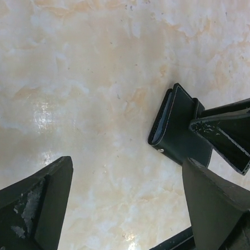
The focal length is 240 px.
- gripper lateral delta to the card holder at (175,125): Right: 5.6 centimeters.
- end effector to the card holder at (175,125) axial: 10.0 centimeters.
